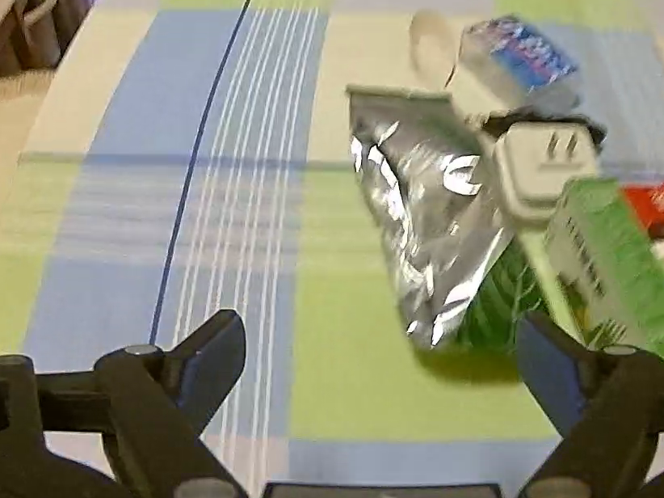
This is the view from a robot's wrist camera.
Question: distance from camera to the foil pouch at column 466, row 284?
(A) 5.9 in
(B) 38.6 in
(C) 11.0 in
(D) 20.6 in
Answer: C

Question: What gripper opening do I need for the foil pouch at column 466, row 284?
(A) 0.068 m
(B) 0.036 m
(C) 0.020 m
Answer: A

